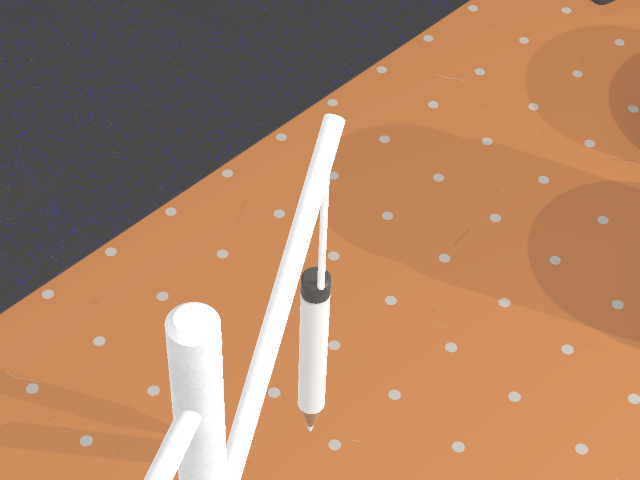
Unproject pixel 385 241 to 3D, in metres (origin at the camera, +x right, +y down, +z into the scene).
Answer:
(0.030, 0.001, 0.650)

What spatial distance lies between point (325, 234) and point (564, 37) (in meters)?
0.338

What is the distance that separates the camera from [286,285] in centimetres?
40.8

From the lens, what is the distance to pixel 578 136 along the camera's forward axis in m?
0.699

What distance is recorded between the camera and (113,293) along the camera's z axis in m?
0.626

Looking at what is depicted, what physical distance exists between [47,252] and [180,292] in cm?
96.6

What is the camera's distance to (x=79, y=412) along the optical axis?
58.4cm

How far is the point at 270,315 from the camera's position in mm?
406

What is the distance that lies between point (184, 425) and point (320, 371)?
0.621 feet

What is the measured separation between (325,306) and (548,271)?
0.617 ft

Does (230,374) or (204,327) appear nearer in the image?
(204,327)

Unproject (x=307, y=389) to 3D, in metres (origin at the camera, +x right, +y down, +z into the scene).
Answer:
(-0.005, 0.055, 0.519)

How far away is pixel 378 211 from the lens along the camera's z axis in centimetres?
66.2

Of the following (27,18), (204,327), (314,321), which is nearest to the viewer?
(204,327)

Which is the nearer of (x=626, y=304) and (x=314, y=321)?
(x=314, y=321)

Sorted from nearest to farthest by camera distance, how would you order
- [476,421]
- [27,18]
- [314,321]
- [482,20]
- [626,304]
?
[314,321] < [476,421] < [626,304] < [482,20] < [27,18]

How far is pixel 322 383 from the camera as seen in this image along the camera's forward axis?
51.8 centimetres

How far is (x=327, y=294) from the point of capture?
47.9cm

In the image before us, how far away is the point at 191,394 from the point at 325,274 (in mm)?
160

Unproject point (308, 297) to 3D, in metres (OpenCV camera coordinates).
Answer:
(-0.004, 0.020, 0.478)

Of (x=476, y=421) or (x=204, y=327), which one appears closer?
(x=204, y=327)

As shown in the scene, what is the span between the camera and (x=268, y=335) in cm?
40.4

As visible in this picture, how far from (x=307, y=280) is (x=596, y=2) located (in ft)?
1.176
